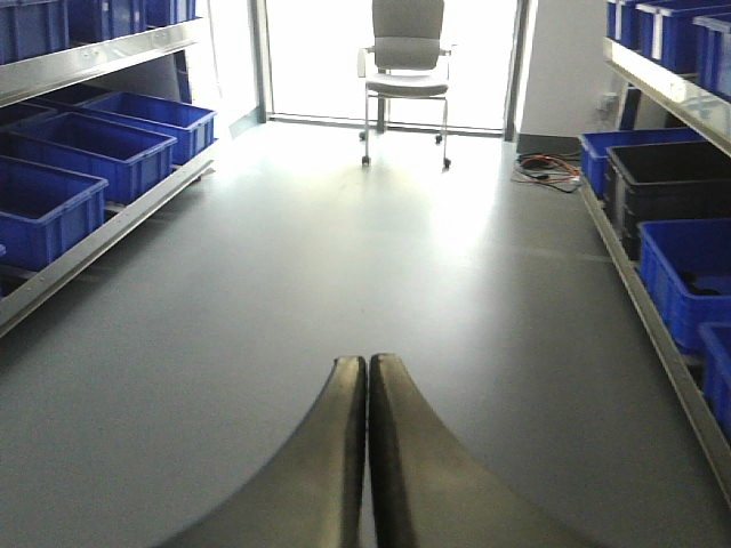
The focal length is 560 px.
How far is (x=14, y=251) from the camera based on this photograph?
1618 mm

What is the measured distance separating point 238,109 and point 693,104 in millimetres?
2899

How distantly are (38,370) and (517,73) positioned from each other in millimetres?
3012

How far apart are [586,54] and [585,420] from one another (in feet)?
7.835

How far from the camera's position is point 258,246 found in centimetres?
229.6

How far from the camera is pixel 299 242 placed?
91.15 inches

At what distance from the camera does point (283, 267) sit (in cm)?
213.0

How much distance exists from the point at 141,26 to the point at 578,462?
201.5 cm

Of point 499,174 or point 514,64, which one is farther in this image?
point 514,64

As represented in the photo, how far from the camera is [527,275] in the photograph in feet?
6.805

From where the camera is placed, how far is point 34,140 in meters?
2.008

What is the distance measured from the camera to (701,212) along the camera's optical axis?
1.632 m

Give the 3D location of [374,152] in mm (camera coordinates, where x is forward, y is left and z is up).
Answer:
(3384, -59, 620)

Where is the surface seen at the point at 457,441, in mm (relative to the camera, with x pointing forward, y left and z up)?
(81, -13, -27)

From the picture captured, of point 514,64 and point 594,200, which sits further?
point 514,64

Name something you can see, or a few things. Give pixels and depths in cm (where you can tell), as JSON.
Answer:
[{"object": "office chair", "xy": [406, 57], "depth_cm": 330.3}, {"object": "black bin", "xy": [675, 178]}]

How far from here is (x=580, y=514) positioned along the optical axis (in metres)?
1.179

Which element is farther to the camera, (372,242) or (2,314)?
(372,242)
